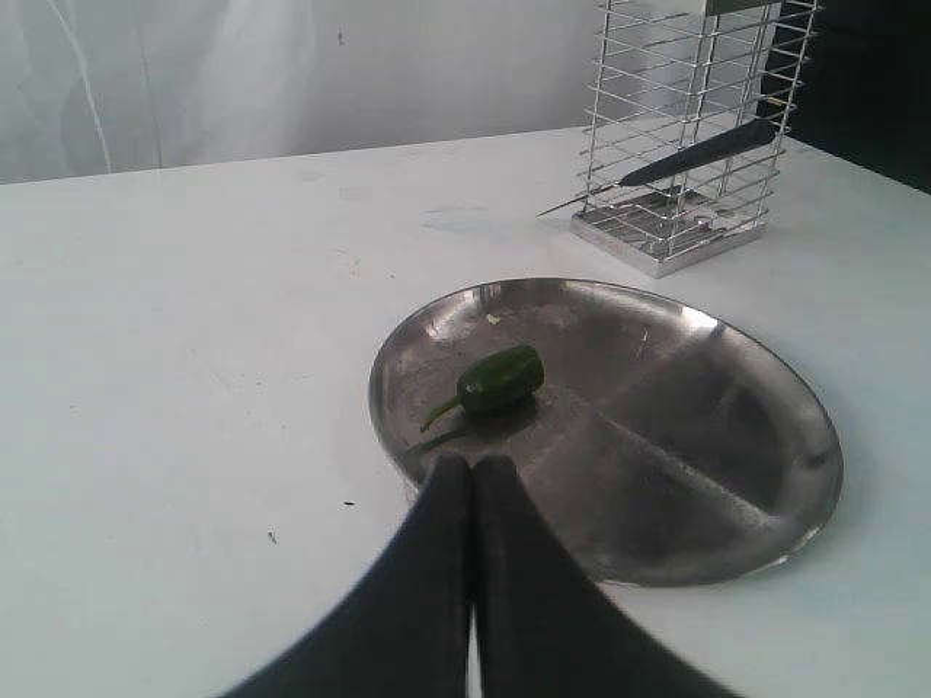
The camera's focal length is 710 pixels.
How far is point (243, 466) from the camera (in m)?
0.35
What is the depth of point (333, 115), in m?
0.80
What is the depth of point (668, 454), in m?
0.38
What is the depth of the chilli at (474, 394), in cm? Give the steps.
Physical size: about 7.3 cm
Edge pixels: (427, 418), (541, 361)
Apparent size = sqrt((541 - 427)^2 + (418 - 361)^2) = 127 px
Depth = focal length * physical size / apparent size = 710 * 7.3 / 127 = 40.8 cm
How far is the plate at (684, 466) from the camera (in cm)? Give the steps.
Physical size: about 25.4 cm
Edge pixels: (406, 317), (817, 535)
Apparent size = sqrt((817 - 406)^2 + (535 - 317)^2) = 465 px
Depth = focal length * physical size / apparent size = 710 * 25.4 / 465 = 38.8 cm
